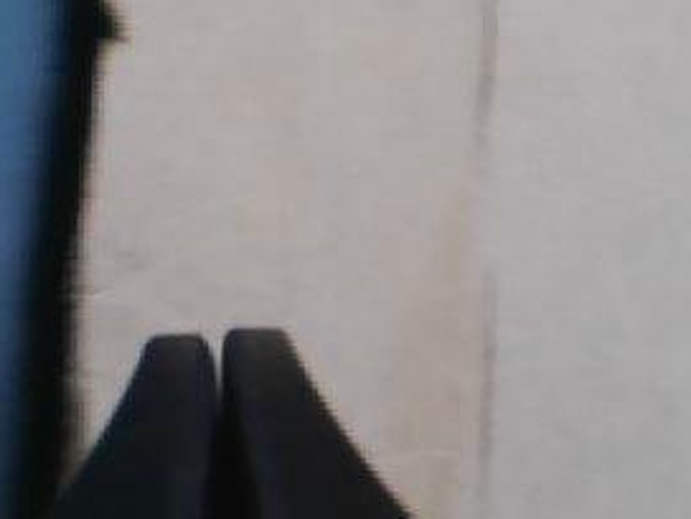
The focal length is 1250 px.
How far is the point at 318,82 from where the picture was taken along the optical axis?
282mm

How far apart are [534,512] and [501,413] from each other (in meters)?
0.023

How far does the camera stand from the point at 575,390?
309 mm

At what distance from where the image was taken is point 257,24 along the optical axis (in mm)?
277

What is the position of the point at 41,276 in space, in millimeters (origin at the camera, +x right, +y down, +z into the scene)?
(-63, 4, 257)

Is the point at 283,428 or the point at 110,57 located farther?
the point at 110,57

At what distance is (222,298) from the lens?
27.3cm

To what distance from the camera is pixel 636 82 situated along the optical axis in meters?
0.317

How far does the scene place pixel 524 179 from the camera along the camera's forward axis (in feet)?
1.000

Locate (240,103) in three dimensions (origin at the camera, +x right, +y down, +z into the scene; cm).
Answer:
(-2.3, -3.4, 27.4)

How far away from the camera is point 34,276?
0.257 metres

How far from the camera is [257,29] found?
277 millimetres

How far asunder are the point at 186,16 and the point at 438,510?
0.123m

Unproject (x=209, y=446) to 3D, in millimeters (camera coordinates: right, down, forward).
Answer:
(-10, 14, 98)

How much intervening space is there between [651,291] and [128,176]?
133 mm

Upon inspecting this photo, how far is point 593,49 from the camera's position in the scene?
0.313 meters

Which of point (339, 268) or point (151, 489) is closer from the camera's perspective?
point (151, 489)

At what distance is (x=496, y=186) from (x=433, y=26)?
0.133 feet

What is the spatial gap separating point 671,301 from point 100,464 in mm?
248

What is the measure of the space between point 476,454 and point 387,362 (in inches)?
1.19
